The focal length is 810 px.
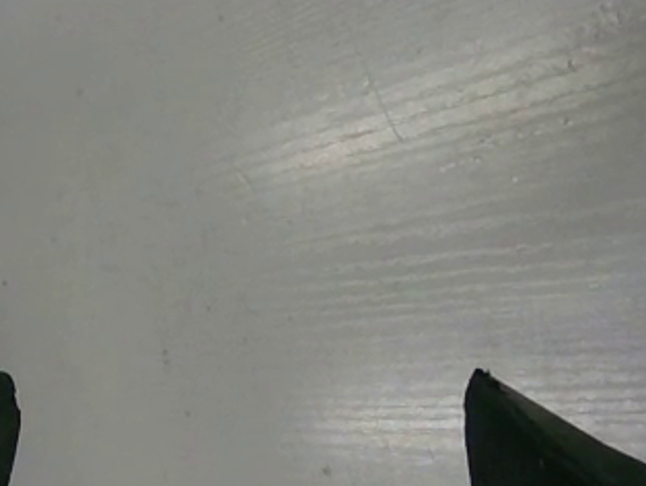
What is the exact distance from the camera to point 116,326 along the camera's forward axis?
30.4cm

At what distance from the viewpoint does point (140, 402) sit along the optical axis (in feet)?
0.991

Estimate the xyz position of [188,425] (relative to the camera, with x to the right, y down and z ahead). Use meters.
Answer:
(-0.049, 0.067, 0.290)

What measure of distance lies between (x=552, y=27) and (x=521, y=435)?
0.399 ft

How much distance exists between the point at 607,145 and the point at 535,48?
0.030 m

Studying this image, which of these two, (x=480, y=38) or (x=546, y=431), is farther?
(x=480, y=38)

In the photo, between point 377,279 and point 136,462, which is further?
point 136,462

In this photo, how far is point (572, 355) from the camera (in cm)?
21.0

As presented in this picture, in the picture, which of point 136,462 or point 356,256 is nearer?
point 356,256

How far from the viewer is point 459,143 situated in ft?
0.721

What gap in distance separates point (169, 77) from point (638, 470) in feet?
0.702

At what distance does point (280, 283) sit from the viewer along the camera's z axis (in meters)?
0.259

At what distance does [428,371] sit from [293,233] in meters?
0.060

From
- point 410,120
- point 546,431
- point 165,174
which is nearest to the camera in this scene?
point 546,431

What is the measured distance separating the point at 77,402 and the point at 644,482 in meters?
0.271

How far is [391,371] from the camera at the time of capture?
9.43 inches

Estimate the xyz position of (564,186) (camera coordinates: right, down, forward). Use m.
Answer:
(0.060, -0.014, 0.206)

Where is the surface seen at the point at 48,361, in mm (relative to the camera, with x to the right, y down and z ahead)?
(-116, 50, 331)

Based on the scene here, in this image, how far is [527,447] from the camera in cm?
11.2

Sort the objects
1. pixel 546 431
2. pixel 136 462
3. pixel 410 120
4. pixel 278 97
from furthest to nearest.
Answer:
1. pixel 136 462
2. pixel 278 97
3. pixel 410 120
4. pixel 546 431

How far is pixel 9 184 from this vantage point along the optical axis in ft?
1.086

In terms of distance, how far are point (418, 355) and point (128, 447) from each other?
5.40 inches

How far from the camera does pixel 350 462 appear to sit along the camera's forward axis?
0.252 metres
